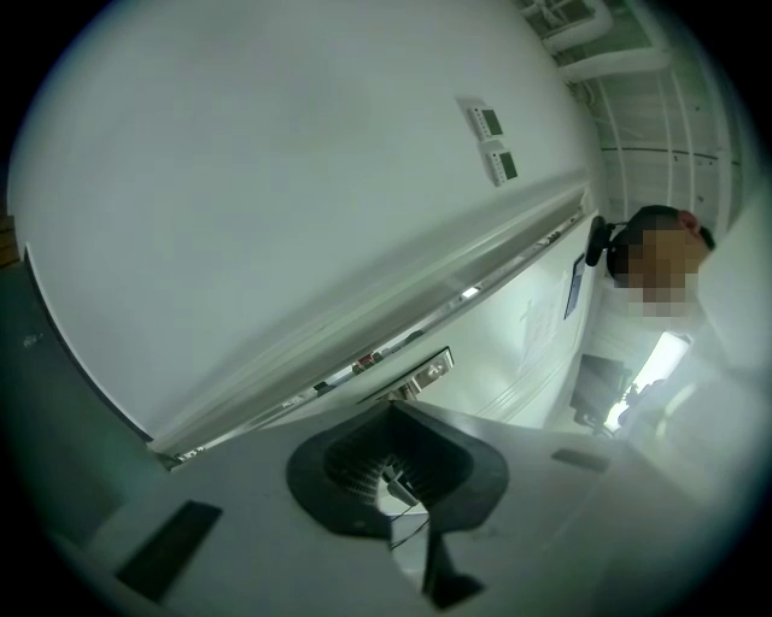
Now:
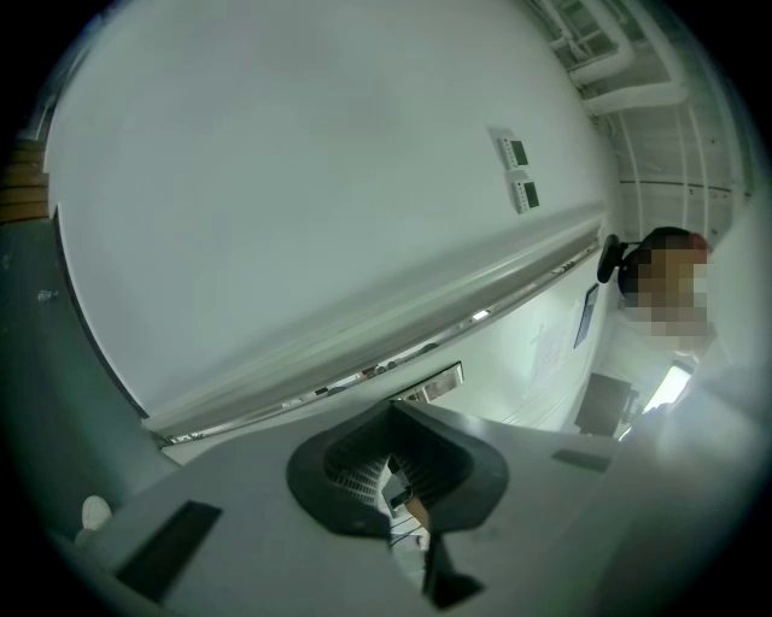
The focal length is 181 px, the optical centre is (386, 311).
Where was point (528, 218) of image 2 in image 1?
[507, 190]
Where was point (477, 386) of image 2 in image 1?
[469, 366]
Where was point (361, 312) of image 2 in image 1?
[340, 306]
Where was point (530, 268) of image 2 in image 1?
[513, 241]
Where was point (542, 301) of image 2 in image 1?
[529, 275]
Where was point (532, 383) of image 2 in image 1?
[526, 357]
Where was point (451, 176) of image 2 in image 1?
[421, 153]
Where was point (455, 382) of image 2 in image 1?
[445, 367]
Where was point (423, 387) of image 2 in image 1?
[413, 376]
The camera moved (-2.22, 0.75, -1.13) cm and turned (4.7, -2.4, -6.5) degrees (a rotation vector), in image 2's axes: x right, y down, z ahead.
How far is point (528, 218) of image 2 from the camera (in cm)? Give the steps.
In image 1: (507, 190)
Lens distortion: too large to triangulate
Depth ≈ 37.4 cm
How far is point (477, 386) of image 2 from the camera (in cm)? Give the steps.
In image 1: (469, 366)
Lens distortion: too large to triangulate
Depth ≈ 46.9 cm
